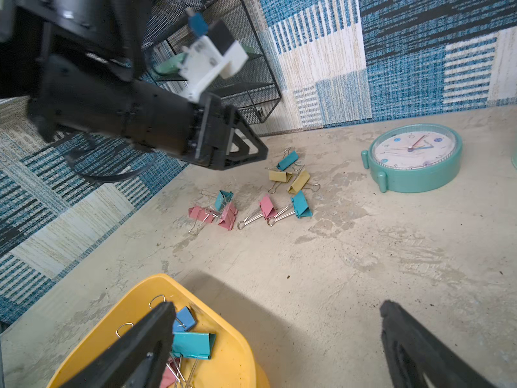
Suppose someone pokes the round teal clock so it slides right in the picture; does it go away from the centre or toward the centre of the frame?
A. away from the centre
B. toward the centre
A

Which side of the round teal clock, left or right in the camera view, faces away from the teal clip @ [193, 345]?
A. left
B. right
B

